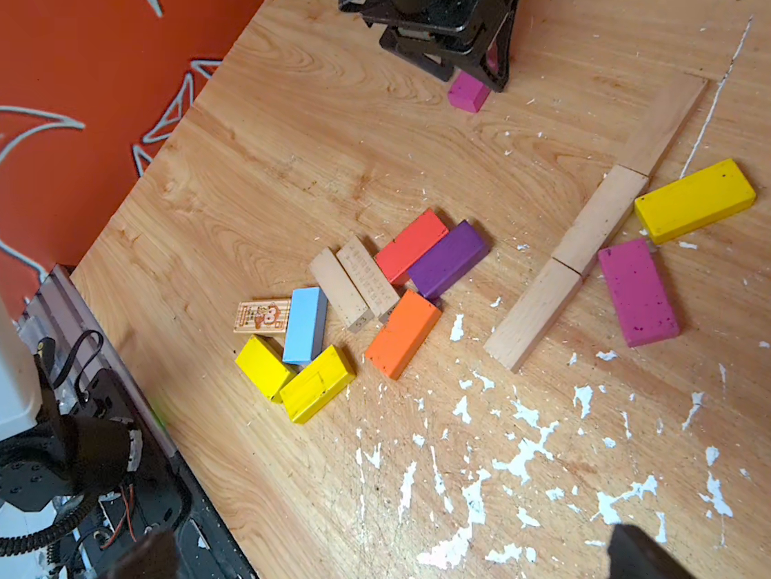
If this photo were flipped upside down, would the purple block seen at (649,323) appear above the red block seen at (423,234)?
yes

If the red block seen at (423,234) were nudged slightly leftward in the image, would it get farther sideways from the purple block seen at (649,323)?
yes

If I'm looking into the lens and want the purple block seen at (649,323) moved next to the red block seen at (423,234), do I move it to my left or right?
right

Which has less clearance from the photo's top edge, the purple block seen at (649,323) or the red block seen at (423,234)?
the red block

